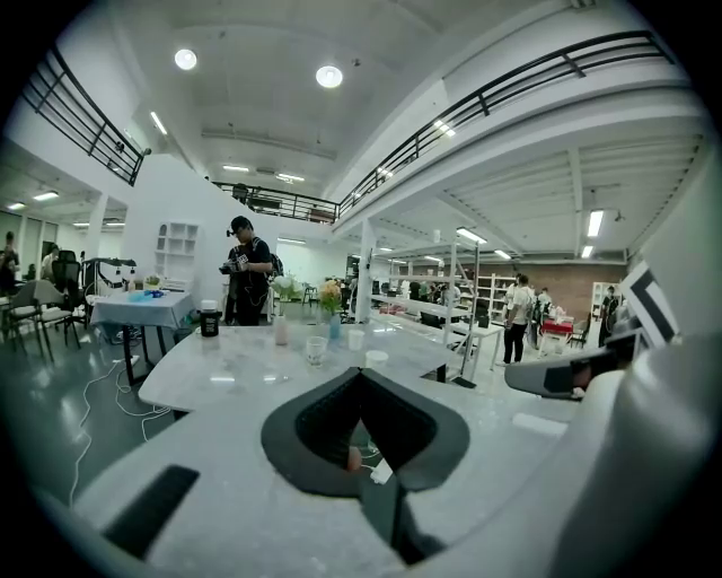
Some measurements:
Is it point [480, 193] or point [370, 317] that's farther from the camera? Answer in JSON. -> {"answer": "point [370, 317]"}
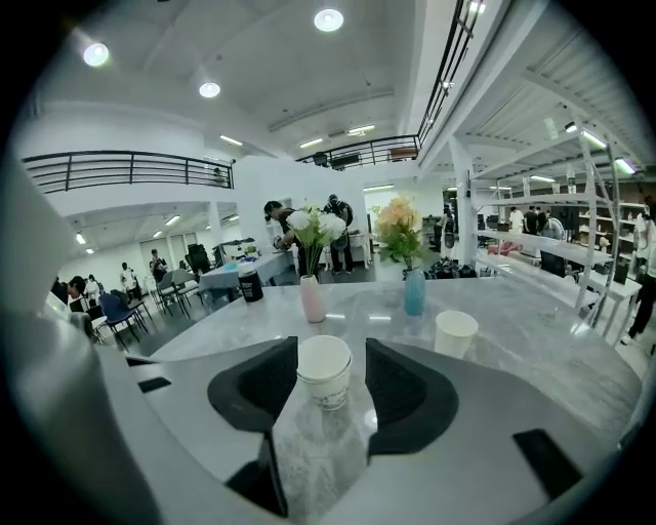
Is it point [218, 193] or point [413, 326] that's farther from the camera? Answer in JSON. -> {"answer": "point [218, 193]"}
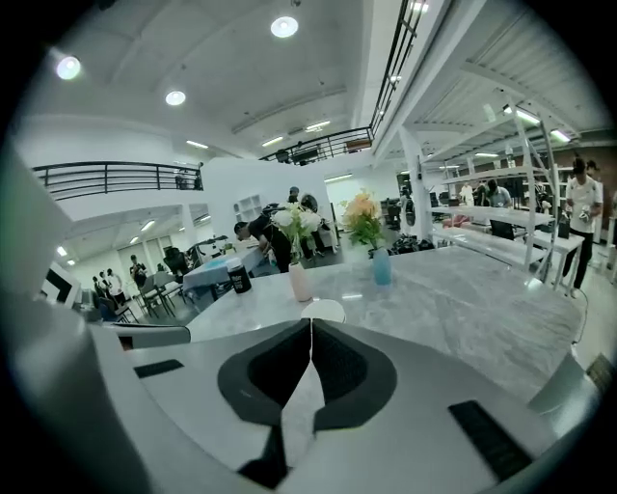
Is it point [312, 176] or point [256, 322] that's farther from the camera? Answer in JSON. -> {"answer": "point [312, 176]"}
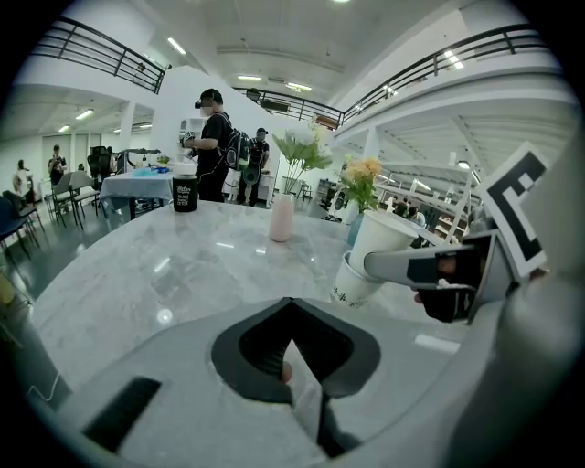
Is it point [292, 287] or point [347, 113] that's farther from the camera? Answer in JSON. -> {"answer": "point [347, 113]"}
